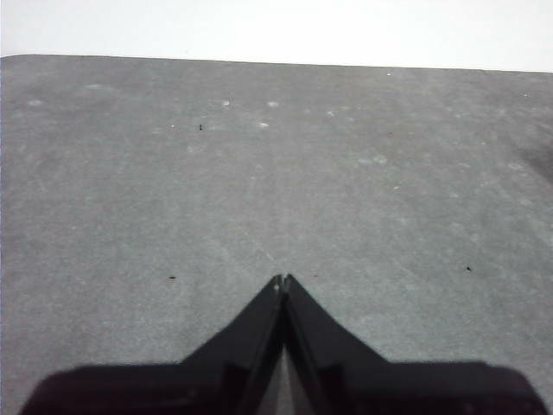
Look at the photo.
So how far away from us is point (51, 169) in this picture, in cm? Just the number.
37.4
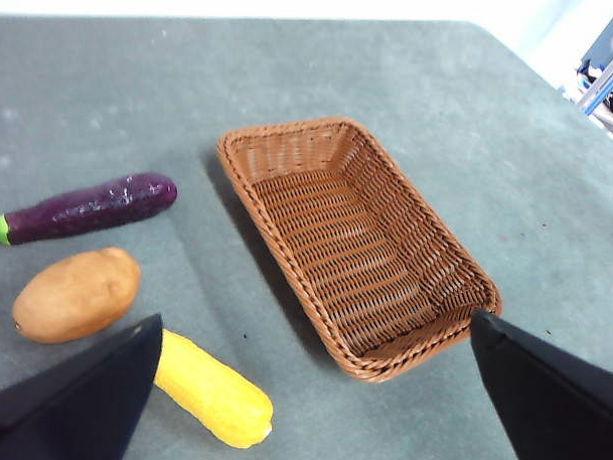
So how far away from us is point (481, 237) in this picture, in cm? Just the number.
59.5
